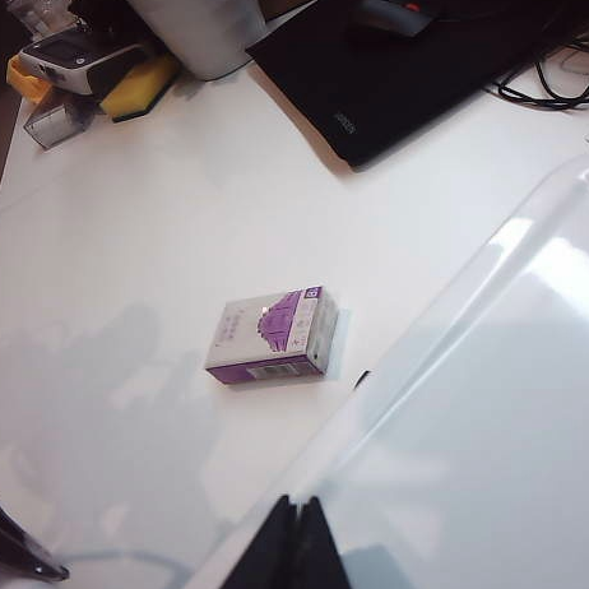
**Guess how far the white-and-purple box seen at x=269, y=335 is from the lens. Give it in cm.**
~35.5 centimeters

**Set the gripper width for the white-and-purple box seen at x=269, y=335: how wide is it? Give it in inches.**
~2.1 inches

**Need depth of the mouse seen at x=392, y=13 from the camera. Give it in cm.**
~54.9 centimeters

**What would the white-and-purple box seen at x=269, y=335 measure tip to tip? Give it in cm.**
~7.8 centimeters

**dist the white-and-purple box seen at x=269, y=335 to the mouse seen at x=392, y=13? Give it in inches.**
~14.2 inches

